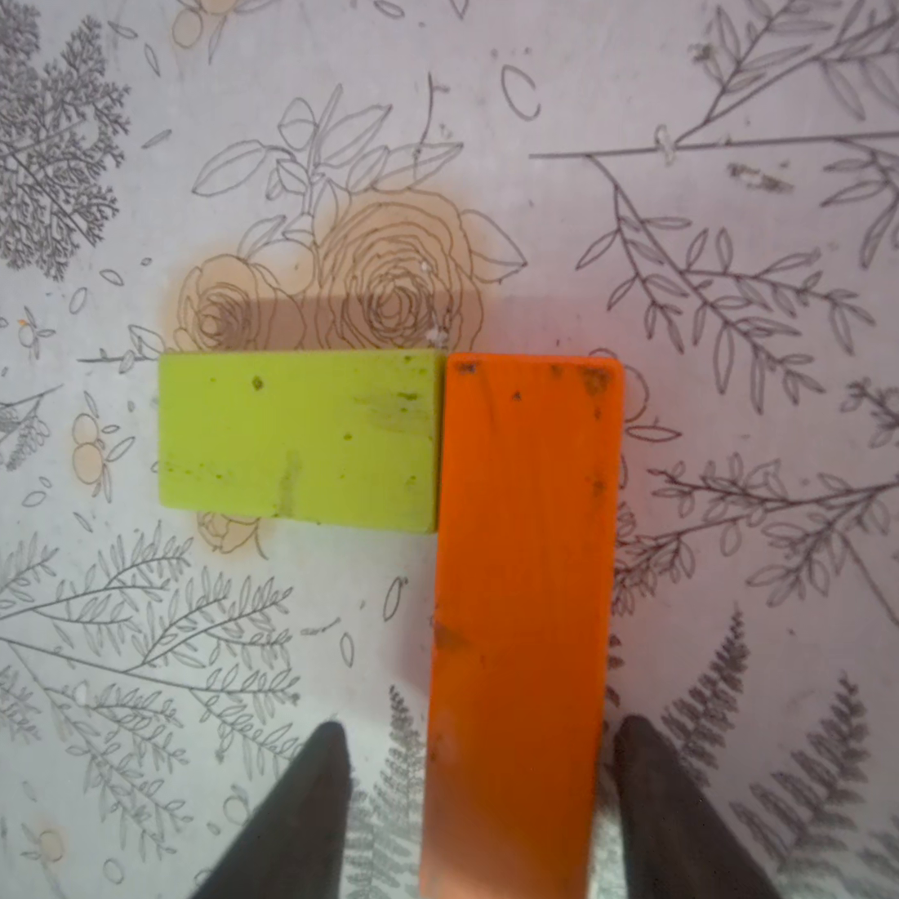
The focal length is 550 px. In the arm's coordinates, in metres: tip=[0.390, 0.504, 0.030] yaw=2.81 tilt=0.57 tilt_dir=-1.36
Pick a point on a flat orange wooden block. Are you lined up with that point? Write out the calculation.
Flat orange wooden block: at (518, 601)
Spot straight below the gripper: (483, 758)
Gap right in the image ~ 0.009 m
Gap up in the image ~ 0.027 m
Image right, in the arm's axes = (cos(yaw), sin(yaw)) = (cos(2.81), sin(2.81)) = (-0.946, 0.326)
Image up, in the arm's axes = (-sin(yaw), cos(yaw)) = (-0.326, -0.946)
Move = gap right * image right + gap up * image up = 0.009 * (-0.946, 0.326) + 0.027 * (-0.326, -0.946) = (-0.017, -0.023) m
New position = tip + move = (0.390, 0.504) + (-0.017, -0.023) = (0.373, 0.481) m
Distance to move = sqrt((-0.017)**2 + (-0.023)**2) = 0.029 m
Lined up (within 0.02 m)? 0.029 >= 0.02, so no
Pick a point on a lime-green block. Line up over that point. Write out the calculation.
Lime-green block: at (300, 438)
Spot straight below the gripper: (483, 758)
Gap right in the image ~ -0.033 m
Gap up in the image ~ 0.051 m
Image right, in the arm's axes = (cos(yaw), sin(yaw)) = (cos(2.81), sin(2.81)) = (-0.946, 0.326)
Image up, in the arm's axes = (-sin(yaw), cos(yaw)) = (-0.326, -0.946)
Move = gap right * image right + gap up * image up = -0.033 * (-0.946, 0.326) + 0.051 * (-0.326, -0.946) = (0.015, -0.059) m
New position = tip + move = (0.390, 0.504) + (0.015, -0.059) = (0.405, 0.445) m
Distance to move = sqrt(0.015**2 + (-0.059)**2) = 0.061 m
Lined up already (within 0.02 m)? 0.061 >= 0.02, so no
